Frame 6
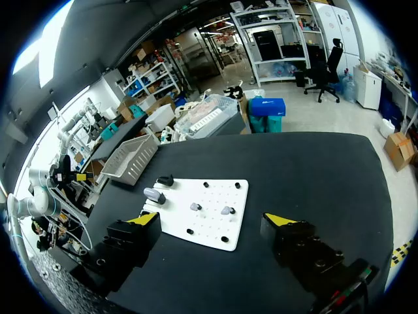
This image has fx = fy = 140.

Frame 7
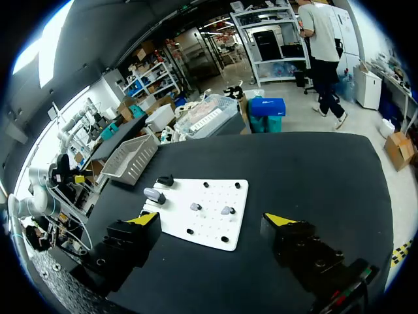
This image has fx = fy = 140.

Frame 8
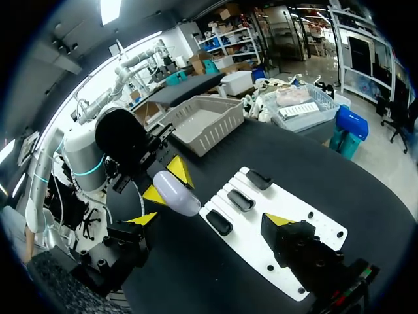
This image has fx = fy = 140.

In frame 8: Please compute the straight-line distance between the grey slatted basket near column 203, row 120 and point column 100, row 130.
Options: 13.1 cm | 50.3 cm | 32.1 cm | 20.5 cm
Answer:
50.3 cm
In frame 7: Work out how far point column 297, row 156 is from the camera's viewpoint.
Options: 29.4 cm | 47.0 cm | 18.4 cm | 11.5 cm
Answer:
29.4 cm
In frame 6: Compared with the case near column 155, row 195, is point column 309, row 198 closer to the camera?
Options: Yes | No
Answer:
Yes
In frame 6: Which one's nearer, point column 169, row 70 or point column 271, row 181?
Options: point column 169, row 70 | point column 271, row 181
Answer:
point column 271, row 181
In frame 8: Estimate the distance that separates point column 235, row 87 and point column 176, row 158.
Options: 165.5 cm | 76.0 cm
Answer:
165.5 cm
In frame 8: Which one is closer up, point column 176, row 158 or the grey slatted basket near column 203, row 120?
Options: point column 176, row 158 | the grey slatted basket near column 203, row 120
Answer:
point column 176, row 158
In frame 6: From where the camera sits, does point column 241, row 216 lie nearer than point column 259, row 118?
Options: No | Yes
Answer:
Yes
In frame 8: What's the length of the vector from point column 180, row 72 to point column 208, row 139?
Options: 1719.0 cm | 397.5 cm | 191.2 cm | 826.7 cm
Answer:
191.2 cm
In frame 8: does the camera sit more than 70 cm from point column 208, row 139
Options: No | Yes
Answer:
No
